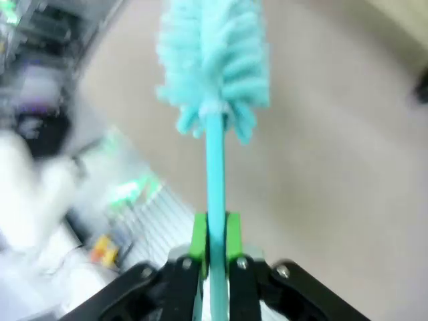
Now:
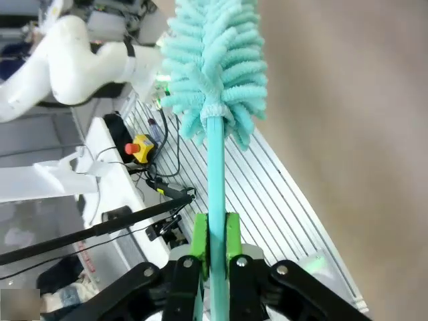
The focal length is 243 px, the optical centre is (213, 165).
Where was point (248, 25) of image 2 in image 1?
moved
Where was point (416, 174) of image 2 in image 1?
[394, 294]
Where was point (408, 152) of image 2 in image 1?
[389, 281]
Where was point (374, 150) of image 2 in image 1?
[360, 284]
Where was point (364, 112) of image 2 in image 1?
[354, 256]
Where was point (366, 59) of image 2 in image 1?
[361, 209]
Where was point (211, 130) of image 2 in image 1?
moved
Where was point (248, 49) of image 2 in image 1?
moved
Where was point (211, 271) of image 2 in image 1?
moved
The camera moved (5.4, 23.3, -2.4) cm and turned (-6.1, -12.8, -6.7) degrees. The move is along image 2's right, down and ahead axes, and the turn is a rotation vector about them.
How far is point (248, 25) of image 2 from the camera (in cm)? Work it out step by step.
Same point in image 1: it moved, so can't triangulate
Estimated depth ≈ 13.6 cm
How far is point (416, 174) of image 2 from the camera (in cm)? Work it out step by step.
Same point in image 1: (394, 294)
Lens distortion: too large to triangulate
Estimated depth ≈ 27.9 cm
